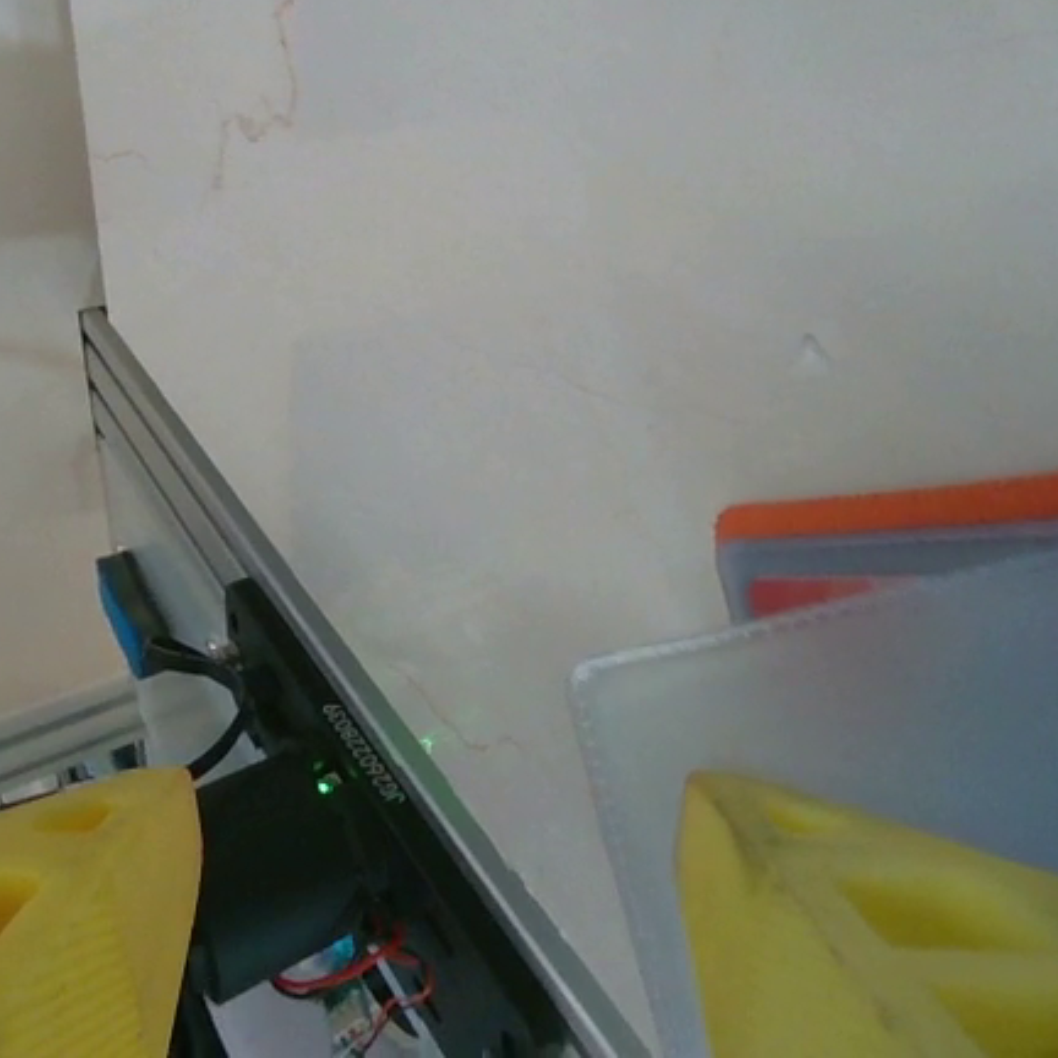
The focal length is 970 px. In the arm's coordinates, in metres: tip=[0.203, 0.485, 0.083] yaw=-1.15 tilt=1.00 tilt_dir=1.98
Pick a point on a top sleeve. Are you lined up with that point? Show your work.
Top sleeve: at (922, 716)
Where the gripper would land if lowered vertically: (882, 601)
Error right in the picture ≈ 0.010 m
Error up in the picture ≈ -0.013 m
Picture right, in the arm's axes = (cos(yaw), sin(yaw)) = (cos(-1.15), sin(-1.15)) = (0.408, -0.913)
Picture up, in the arm's axes = (-sin(yaw), cos(yaw)) = (0.913, 0.408)
Move = error right · picture right + error up · picture up = 0.010 · (0.408, -0.913) + (-0.013) · (0.913, 0.408) = (-0.008, -0.014) m
Target = tip + move = (0.203, 0.485) + (-0.008, -0.014) = (0.195, 0.471) m
Length of the move = √((-0.008)² + (-0.014)²) = 0.016 m
Lined up (within 0.02 m)? 0.016 < 0.02, so yes
